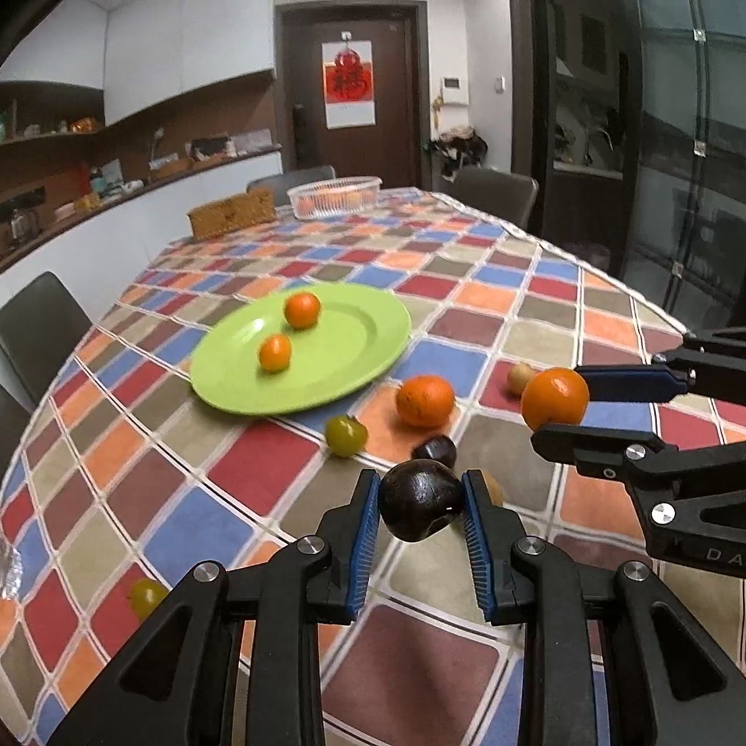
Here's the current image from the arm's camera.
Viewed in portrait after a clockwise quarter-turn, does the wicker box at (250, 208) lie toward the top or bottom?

Top.

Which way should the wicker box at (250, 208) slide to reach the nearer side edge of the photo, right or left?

Left.

